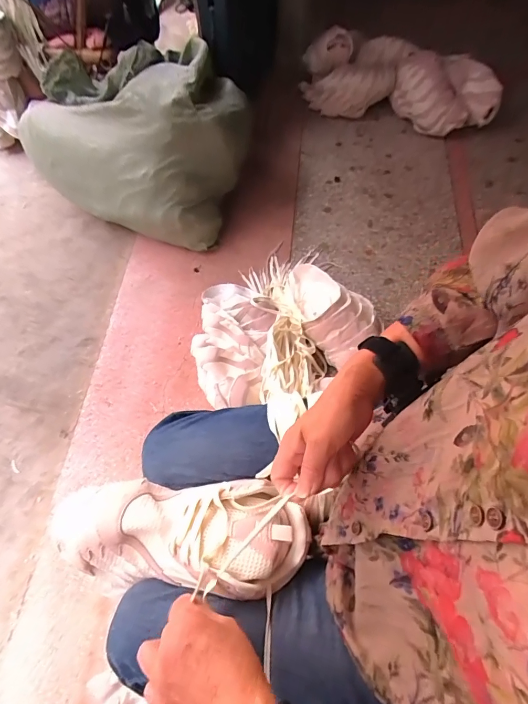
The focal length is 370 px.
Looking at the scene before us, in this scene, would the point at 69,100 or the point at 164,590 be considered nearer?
the point at 164,590

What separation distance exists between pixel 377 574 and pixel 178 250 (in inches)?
42.81

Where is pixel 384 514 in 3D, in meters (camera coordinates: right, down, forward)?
(0.104, 0.140, 0.316)

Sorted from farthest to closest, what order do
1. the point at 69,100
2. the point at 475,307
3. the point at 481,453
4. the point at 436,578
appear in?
1. the point at 69,100
2. the point at 475,307
3. the point at 436,578
4. the point at 481,453

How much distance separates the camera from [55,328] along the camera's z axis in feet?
3.556

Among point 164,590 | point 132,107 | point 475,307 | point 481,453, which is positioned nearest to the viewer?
point 481,453

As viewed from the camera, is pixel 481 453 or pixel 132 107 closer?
pixel 481 453

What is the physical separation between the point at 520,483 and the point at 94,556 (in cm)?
45.0

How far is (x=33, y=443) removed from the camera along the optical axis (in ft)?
3.095

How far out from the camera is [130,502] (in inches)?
15.87

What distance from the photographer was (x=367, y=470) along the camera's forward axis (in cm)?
33.8

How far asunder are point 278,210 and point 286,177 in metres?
0.153

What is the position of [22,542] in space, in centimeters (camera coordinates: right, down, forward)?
(-55.7, 44.0, 84.9)

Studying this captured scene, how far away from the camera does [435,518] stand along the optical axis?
26.8 centimetres

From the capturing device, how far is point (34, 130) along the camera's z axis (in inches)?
41.69

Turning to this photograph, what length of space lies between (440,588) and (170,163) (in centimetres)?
106.4

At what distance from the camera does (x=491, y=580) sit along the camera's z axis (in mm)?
199

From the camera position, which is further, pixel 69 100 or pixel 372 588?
pixel 69 100

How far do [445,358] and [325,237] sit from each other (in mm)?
945

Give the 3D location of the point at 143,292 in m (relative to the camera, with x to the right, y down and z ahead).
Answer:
(-0.376, -0.185, 1.140)

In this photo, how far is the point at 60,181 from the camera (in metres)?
1.126

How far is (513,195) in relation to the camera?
1.258 metres

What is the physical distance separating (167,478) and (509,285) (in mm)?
414
